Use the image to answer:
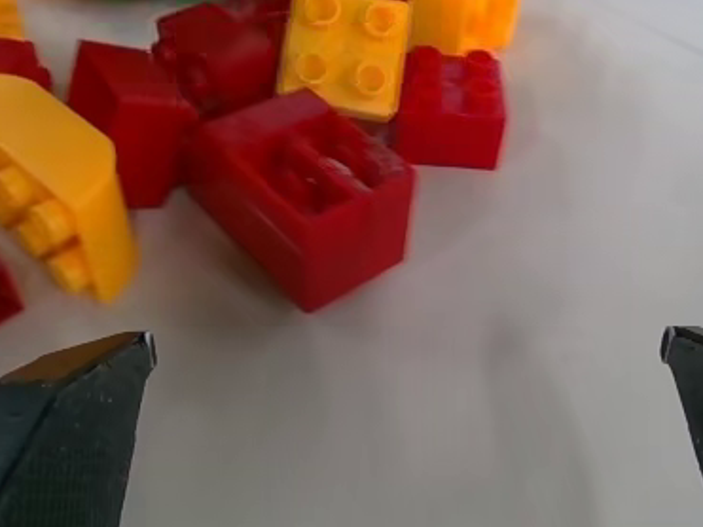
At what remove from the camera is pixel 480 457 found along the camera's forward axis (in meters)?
0.156

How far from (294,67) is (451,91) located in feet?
0.150

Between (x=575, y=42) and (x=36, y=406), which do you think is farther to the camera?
(x=575, y=42)

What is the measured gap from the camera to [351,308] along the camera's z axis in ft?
0.601

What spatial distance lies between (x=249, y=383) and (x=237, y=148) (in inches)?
2.08

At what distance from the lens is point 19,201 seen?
16.5cm

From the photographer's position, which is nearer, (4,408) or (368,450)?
(4,408)

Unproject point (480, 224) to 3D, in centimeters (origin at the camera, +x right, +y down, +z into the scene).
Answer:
(3.6, -1.1, 20.7)

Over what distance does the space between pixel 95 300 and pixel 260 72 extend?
2.96 inches

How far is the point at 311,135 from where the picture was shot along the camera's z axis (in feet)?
0.592

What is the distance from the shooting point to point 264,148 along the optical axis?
174 mm

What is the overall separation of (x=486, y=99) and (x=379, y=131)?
0.105 ft

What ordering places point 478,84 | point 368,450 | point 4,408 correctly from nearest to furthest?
point 4,408 → point 368,450 → point 478,84

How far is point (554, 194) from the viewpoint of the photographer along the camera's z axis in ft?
0.715

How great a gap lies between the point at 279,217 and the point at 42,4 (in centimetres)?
15.1

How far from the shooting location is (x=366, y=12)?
0.673 ft

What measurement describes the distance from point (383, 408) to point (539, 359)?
40 mm

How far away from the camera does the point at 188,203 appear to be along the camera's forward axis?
20.4 cm

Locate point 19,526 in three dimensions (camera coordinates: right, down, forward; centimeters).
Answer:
(-2.9, 2.3, 6.4)

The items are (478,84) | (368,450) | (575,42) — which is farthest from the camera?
(575,42)

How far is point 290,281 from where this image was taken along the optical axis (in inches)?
6.82

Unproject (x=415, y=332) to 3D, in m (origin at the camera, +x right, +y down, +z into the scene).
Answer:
(0.016, 0.017, 0.179)

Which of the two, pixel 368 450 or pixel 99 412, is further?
pixel 368 450
